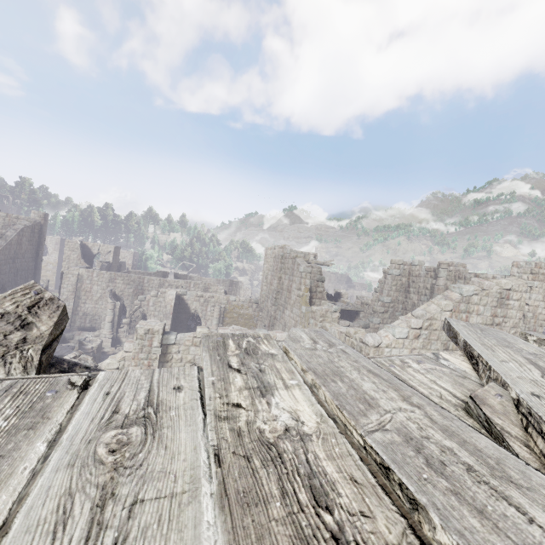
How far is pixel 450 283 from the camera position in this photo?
1894cm

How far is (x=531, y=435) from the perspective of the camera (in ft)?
3.93

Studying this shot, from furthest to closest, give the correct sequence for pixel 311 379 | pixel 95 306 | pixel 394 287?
pixel 95 306 → pixel 394 287 → pixel 311 379

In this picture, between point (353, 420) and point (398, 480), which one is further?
point (353, 420)

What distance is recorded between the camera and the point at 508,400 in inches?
55.8

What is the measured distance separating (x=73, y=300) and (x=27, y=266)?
836 centimetres

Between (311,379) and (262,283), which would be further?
(262,283)

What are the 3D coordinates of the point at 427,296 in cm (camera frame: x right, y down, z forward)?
(1188, 186, 2083)

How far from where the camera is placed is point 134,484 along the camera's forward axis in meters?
0.91

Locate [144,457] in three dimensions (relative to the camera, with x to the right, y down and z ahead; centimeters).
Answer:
(-48, 69, 102)

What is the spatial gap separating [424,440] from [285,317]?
22.0 m

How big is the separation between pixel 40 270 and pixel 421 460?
4365cm

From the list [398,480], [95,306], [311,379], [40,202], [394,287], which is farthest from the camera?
[40,202]

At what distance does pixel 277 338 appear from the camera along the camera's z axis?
52.6 feet

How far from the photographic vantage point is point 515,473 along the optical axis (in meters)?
0.99

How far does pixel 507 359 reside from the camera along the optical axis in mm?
1914

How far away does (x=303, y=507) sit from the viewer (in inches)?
33.9

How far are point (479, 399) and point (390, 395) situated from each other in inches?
16.9

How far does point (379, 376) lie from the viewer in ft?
5.60

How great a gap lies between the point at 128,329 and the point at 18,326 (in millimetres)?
28750

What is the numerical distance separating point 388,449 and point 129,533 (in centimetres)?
91

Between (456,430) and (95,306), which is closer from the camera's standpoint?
(456,430)

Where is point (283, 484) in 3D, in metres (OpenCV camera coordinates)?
(0.04, 0.73, 0.94)
